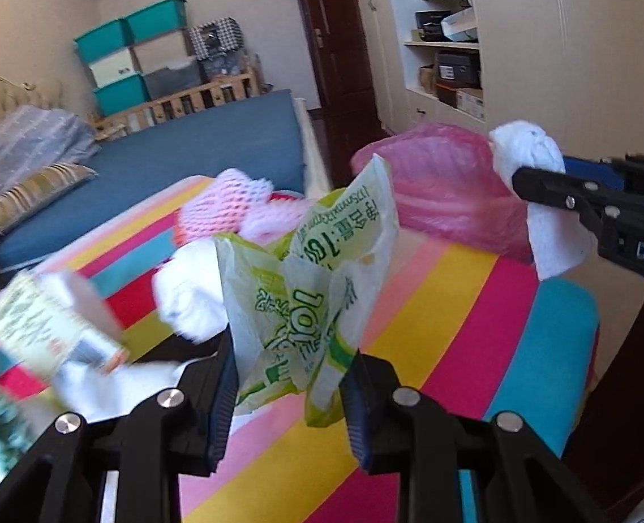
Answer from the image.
Operator: Is the spot at pixel x=491, y=350 more than 81 mm from where the picture was taken? True or false?
Robot: true
Operator: Taking the spot at pixel x=254, y=365 as the closer one, how much farther is the spot at pixel x=172, y=15?
Robot: 2306 mm
Operator: Which is farther away in this picture, the spot at pixel x=272, y=218 or the spot at pixel x=108, y=86?
Robot: the spot at pixel x=108, y=86
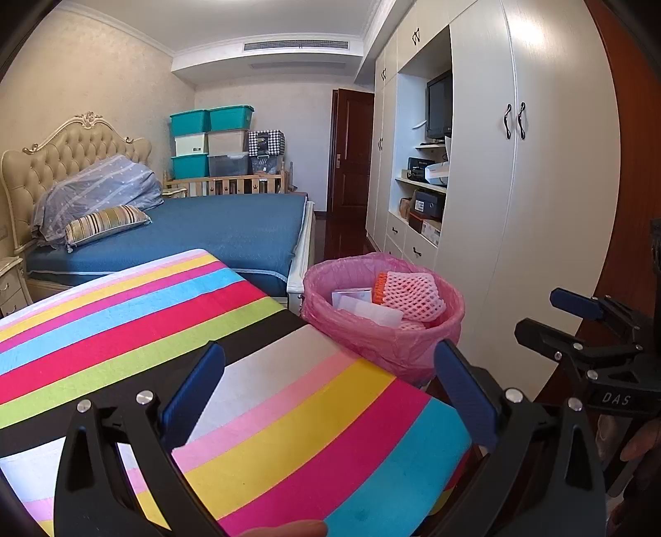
Operator: Is the spot at pixel x=362, y=119 more than 6100 mm from where the picture was taken? True or false?
Robot: false
Operator: Which is farther away in this picture, the spot at pixel x=458, y=377 or the spot at pixel x=252, y=191?
Robot: the spot at pixel x=252, y=191
